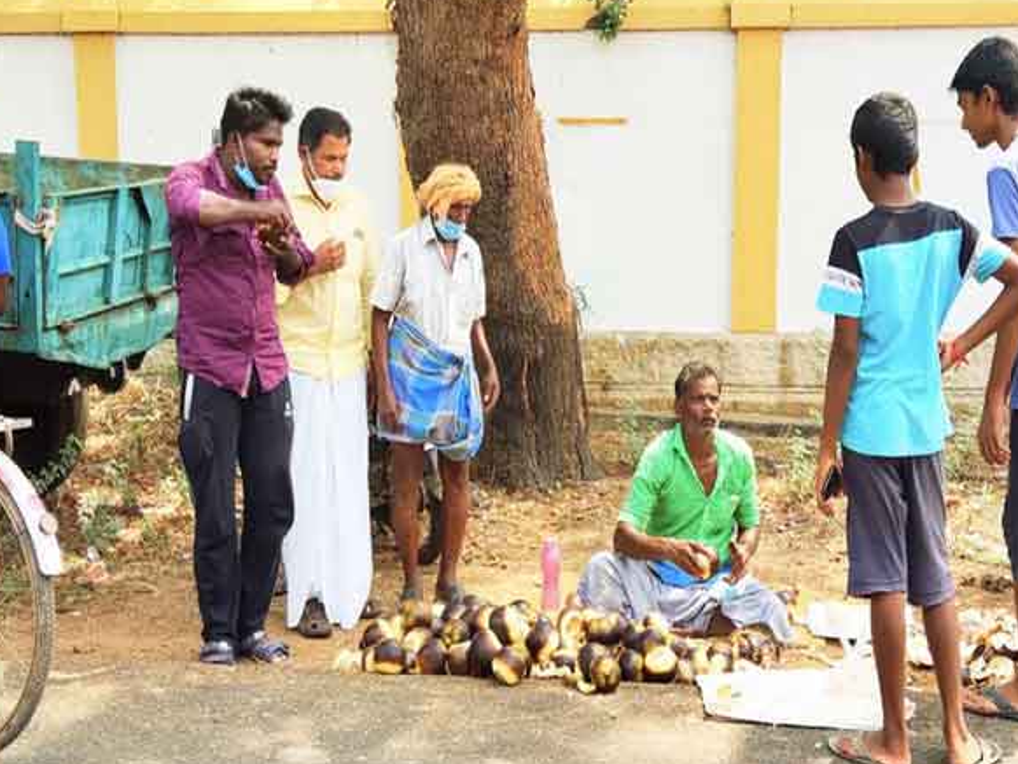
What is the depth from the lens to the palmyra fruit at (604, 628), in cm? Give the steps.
Opposite edges: (585, 626), (628, 626)
Actual size across the line of sight ≈ 14.4 cm
Size in the image = 628 − 585 = 43 px
Focal length ≈ 1620 px
Depth = focal length × actual size / size in the image = 1620 × 14.4 / 43 = 542.5 cm
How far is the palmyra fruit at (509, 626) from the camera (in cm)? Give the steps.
Opposite edges: (489, 625), (530, 625)
Actual size across the line of sight ≈ 13.3 cm
Size in the image = 530 − 489 = 41 px
Depth = focal length × actual size / size in the image = 1620 × 13.3 / 41 = 525.5 cm
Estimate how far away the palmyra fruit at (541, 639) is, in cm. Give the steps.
Opposite edges: (542, 615), (542, 663)
Actual size across the line of sight ≈ 15.4 cm
Size in the image = 663 − 615 = 48 px
Depth = focal length × actual size / size in the image = 1620 × 15.4 / 48 = 519.8 cm
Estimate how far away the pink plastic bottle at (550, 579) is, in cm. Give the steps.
Opposite edges: (550, 537), (550, 611)
Actual size across the line of sight ≈ 28.3 cm
Size in the image = 611 − 537 = 74 px
Depth = focal length × actual size / size in the image = 1620 × 28.3 / 74 = 619.5 cm
